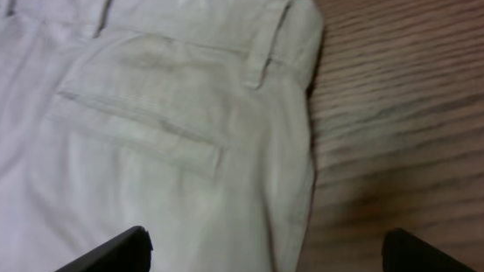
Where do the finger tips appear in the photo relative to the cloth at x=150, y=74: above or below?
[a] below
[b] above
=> a
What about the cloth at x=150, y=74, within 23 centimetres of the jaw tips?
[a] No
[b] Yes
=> b
